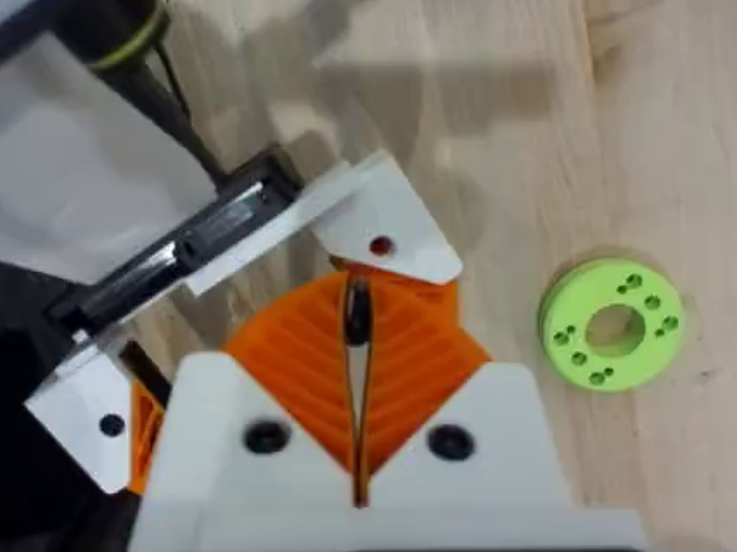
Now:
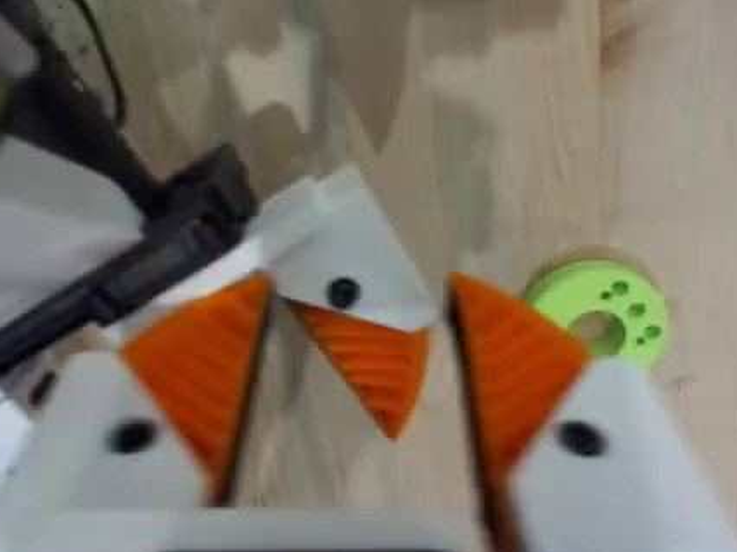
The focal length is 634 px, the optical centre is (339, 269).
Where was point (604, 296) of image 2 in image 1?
[621, 290]
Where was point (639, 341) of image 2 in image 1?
[658, 333]
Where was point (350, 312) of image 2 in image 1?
[388, 266]
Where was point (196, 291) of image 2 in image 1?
[260, 247]
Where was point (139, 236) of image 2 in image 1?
[214, 196]
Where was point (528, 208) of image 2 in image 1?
[542, 213]
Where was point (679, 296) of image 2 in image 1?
[692, 290]
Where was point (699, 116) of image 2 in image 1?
[690, 121]
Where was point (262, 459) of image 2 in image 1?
hidden
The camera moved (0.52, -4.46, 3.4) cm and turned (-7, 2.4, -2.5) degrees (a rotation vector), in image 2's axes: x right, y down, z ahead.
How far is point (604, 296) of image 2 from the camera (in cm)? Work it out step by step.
In image 1: (621, 290)
Lens distortion: small
Without the rotation = (621, 290) rotated by (7, -2.4, 2.5) degrees = (591, 224)
Shift in y = 224 - 296 = -72 px
Pixels from centre = 224 - 269 = -45 px
Depth = (focal length * move down - pixels from centre * move ahead) / shift = (634 * (-4.46) - (-45) * 3.4) / (-72) = (-2827.64 - (-153)) / (-72) = -2674.64 / (-72) = 37.1 cm
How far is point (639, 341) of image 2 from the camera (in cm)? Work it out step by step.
In image 1: (658, 333)
Lens distortion: small
Without the rotation = (658, 333) rotated by (7, -2.4, 2.5) degrees = (622, 268)
Shift in y = 268 - 341 = -73 px
Pixels from centre = 268 - 269 = -1 px
Depth = (focal length * move down - pixels from centre * move ahead) / shift = (634 * (-4.46) - (-1) * 3.4) / (-73) = (-2827.64 - (-3.4)) / (-73) = -2824.24 / (-73) = 38.7 cm
